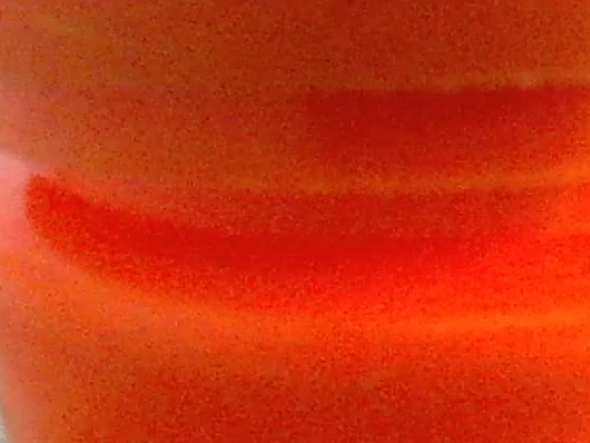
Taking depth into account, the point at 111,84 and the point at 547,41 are 3cm apart.
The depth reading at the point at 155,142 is 5cm.
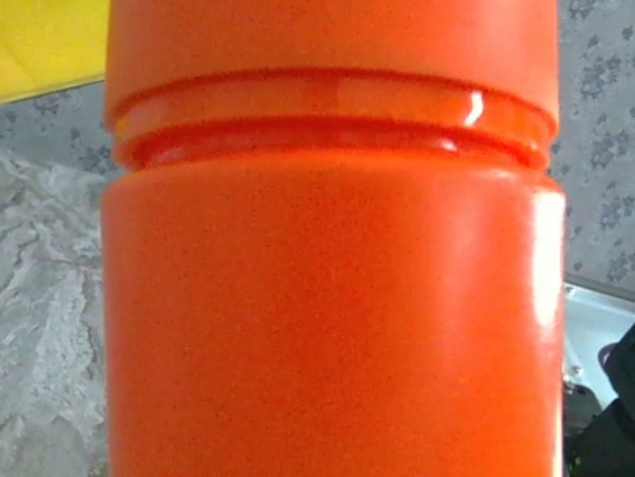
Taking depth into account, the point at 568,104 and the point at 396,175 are 67cm apart.
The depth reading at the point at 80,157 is 66cm.
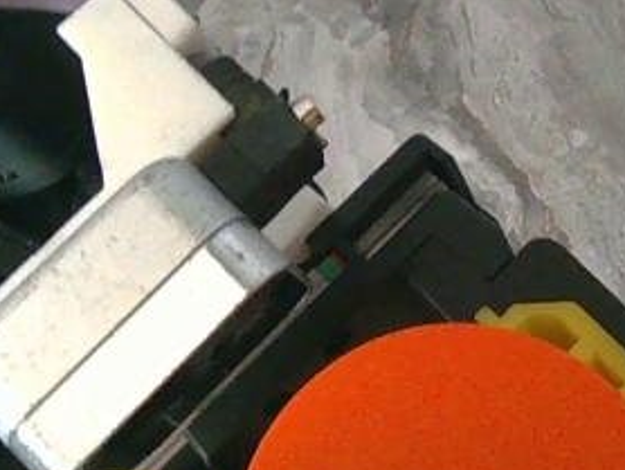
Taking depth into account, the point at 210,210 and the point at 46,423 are 3cm apart.
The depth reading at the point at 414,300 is 18cm.
